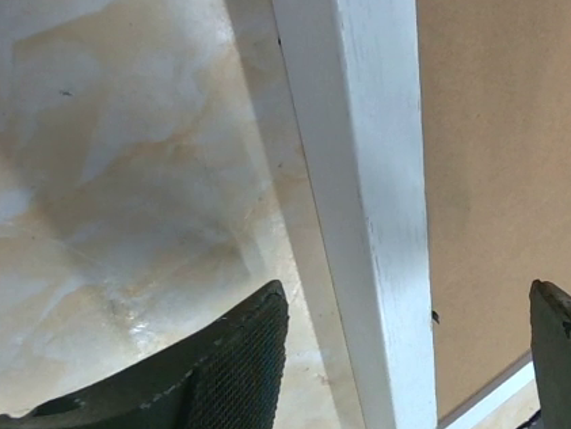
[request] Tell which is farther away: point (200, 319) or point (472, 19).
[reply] point (200, 319)
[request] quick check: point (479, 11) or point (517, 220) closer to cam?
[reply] point (479, 11)
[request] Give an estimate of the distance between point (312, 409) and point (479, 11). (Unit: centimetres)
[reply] 14.4
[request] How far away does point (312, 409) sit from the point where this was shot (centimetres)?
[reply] 20.8
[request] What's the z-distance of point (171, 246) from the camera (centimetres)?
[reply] 14.2
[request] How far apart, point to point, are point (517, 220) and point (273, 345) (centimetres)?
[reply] 9.5
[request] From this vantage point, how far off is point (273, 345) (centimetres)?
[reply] 13.4
